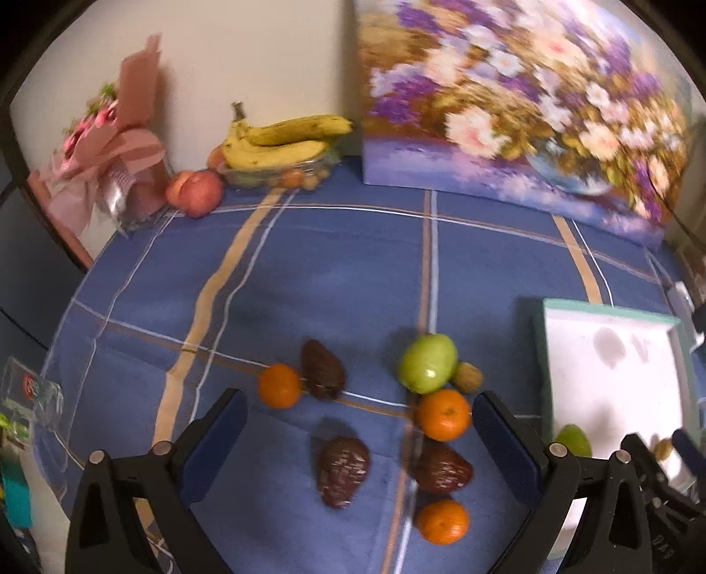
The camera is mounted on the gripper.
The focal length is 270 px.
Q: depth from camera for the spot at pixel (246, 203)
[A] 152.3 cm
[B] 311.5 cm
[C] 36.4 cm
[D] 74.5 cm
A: [C]
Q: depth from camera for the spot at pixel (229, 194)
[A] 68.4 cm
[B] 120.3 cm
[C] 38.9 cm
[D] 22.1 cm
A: [C]
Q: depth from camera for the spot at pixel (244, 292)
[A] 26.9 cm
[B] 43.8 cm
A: [A]
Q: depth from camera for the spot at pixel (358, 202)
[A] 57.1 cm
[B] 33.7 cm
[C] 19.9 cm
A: [B]
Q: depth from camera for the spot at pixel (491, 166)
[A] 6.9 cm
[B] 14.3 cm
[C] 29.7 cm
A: [C]
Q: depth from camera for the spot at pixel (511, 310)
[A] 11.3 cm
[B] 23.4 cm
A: [B]
